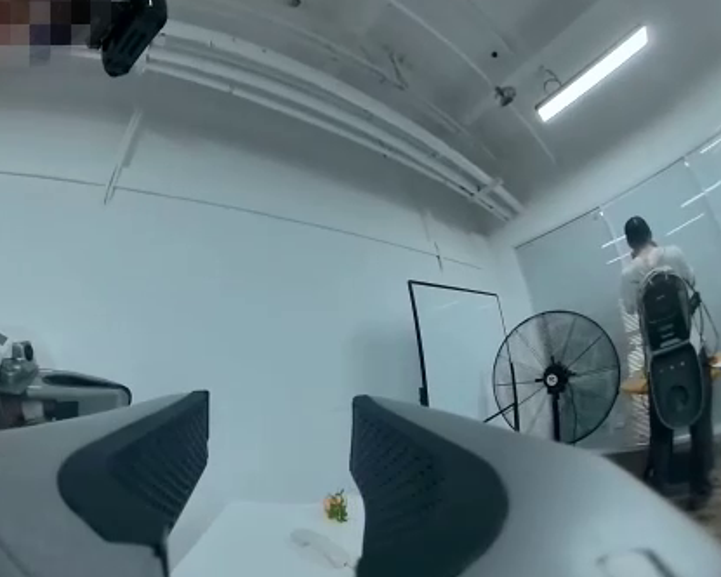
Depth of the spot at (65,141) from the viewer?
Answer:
It's roughly 69.5 centimeters from the lens.
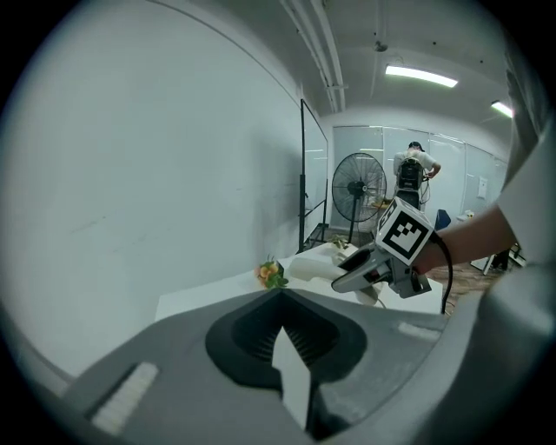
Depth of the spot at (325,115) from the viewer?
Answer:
It's roughly 228.2 centimeters from the lens.
